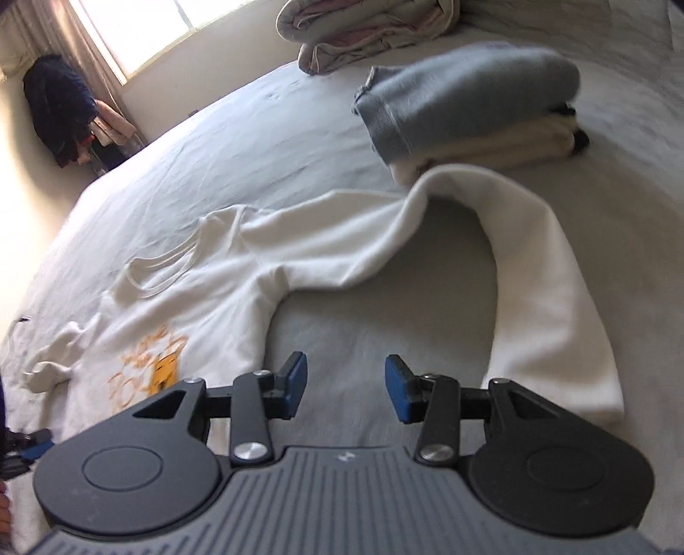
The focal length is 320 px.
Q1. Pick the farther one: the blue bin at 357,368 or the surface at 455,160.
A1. I can't see the blue bin here.

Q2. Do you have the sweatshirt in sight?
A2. Yes.

